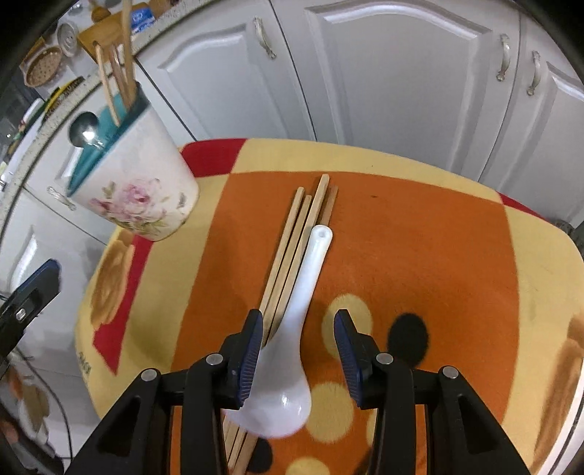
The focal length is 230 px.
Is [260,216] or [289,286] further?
[260,216]

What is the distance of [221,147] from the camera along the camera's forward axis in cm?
24.9

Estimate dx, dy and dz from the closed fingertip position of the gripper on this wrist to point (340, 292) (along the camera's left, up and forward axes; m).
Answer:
(-0.028, 0.016, 0.011)

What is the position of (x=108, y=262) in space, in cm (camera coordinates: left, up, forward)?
(26.1, -0.4, 23.7)

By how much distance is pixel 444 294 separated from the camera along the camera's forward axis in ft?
0.391

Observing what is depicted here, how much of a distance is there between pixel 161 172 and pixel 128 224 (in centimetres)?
6.1

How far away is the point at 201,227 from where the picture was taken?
199 mm

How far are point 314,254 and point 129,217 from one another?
16.7 centimetres

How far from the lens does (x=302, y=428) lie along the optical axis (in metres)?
0.110

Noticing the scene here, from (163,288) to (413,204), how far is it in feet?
0.740

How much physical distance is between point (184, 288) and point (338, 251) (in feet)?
0.431

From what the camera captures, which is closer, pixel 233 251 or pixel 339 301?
pixel 339 301

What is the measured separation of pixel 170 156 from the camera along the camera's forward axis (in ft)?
0.552

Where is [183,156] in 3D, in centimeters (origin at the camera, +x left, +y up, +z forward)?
(16.0, 15.0, 27.4)

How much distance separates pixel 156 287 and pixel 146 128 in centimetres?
14.5

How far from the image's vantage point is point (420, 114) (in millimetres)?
339

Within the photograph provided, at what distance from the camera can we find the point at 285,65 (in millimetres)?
340

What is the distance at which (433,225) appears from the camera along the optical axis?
5.43 inches

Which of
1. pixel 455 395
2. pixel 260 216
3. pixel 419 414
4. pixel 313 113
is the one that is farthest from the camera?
pixel 313 113

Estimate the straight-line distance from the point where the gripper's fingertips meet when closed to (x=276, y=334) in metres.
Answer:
0.016

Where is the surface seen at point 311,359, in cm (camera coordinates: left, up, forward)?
(-1.1, -6.1, 12.8)

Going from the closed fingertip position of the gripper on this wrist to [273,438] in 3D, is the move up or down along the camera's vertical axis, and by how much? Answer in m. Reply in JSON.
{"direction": "down", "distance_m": 0.079}

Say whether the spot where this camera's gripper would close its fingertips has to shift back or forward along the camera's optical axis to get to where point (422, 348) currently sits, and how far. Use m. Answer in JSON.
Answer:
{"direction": "back", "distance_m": 0.018}

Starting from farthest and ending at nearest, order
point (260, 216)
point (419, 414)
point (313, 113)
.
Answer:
point (313, 113), point (260, 216), point (419, 414)

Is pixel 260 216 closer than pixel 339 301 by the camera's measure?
No

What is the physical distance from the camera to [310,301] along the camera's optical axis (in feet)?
0.467

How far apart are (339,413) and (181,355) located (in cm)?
12.5
